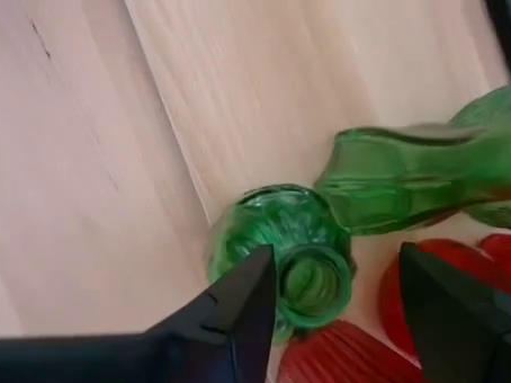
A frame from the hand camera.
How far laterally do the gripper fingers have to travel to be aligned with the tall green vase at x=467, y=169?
52 millimetres right
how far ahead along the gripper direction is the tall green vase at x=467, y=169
roughly 36 millimetres
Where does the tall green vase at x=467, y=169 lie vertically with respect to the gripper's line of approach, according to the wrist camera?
20 millimetres up
